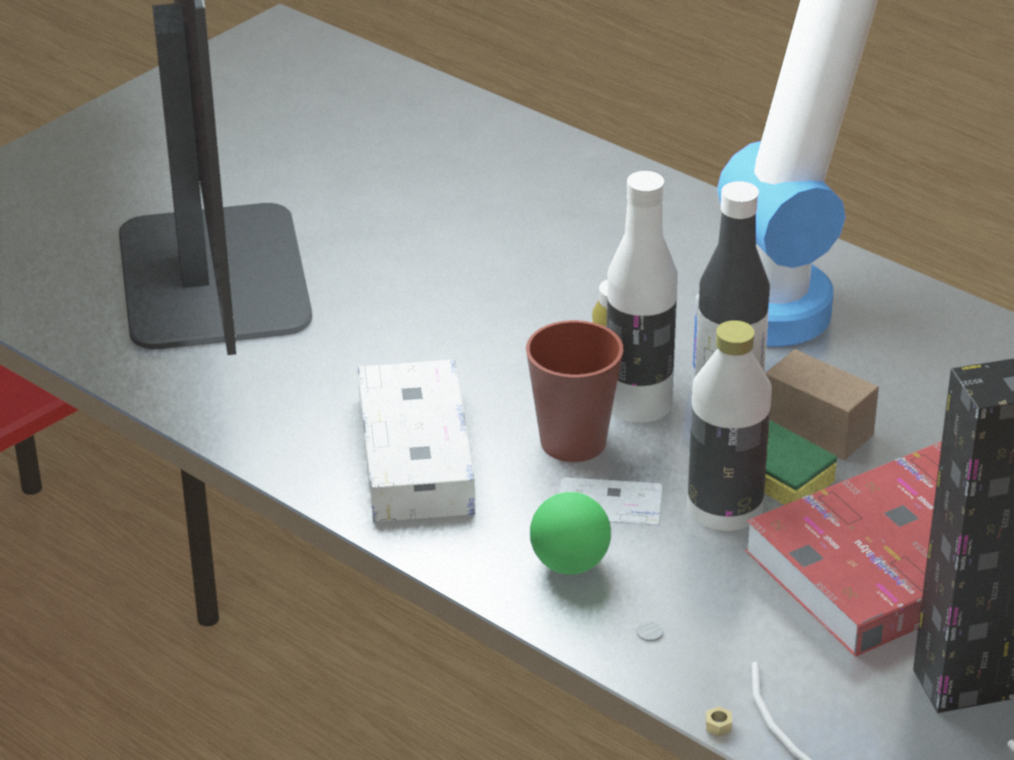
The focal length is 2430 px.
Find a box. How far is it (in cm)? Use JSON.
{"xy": [822, 404], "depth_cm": 207.0}
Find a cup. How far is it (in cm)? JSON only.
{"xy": [574, 387], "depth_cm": 202.6}
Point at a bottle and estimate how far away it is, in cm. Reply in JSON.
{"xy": [729, 433], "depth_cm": 195.3}
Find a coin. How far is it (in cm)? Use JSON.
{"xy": [649, 631], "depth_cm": 191.2}
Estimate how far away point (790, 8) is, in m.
4.432
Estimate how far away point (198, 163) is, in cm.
222.5
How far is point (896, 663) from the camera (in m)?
1.884
